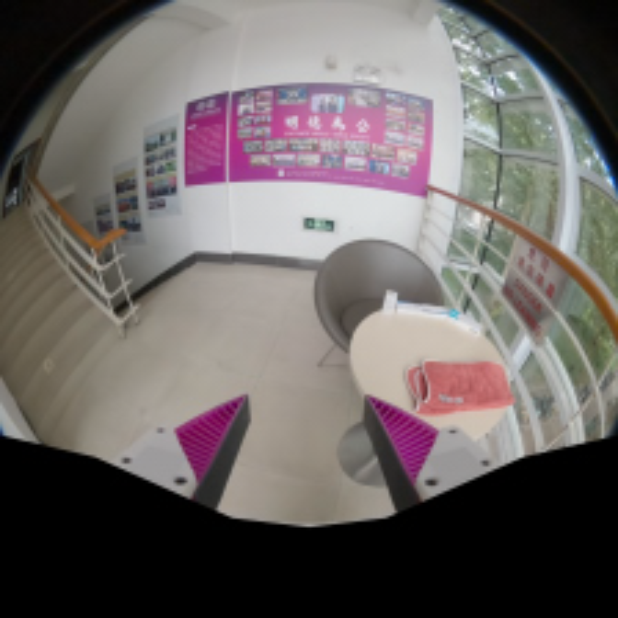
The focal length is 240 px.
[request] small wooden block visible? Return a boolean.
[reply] false
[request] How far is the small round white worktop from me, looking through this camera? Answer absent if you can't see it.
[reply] The camera is 0.7 meters from the small round white worktop.
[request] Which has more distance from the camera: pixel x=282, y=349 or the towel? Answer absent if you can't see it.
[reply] Pixel x=282, y=349, I'd say.
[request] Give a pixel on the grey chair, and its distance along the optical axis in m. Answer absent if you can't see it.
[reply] x=368, y=282, 1.5 meters
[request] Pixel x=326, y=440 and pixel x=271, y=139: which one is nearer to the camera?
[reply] That's pixel x=326, y=440.
